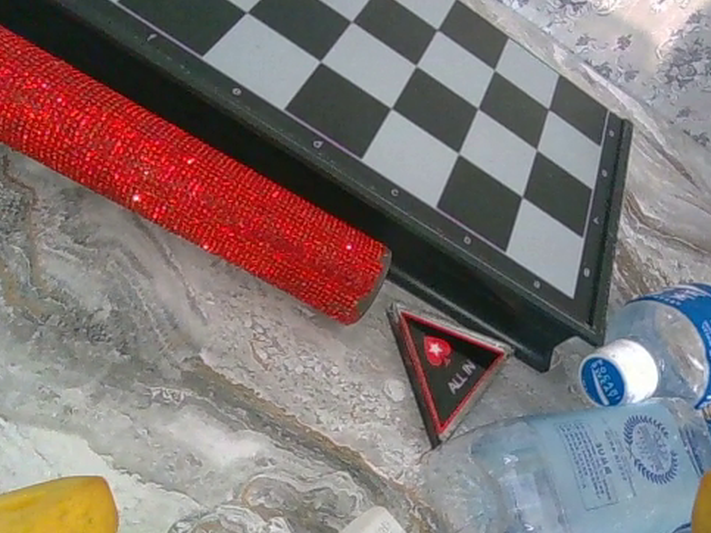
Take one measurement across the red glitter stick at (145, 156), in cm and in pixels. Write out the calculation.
True span ≈ 3.5 cm
Edges: (121, 203), (164, 121)
Span in the image = √((164 - 121)² + (203 - 121)²) = 93 px
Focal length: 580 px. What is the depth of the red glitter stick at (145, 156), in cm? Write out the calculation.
Depth = focal length · true span / span in the image = 580 · 3.5 / 93 = 21.8 cm
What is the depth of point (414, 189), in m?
0.262
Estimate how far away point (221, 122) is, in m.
0.239
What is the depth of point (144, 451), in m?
0.205
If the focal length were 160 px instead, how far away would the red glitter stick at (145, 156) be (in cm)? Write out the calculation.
Depth = focal length · true span / span in the image = 160 · 3.5 / 93 = 6.0 cm
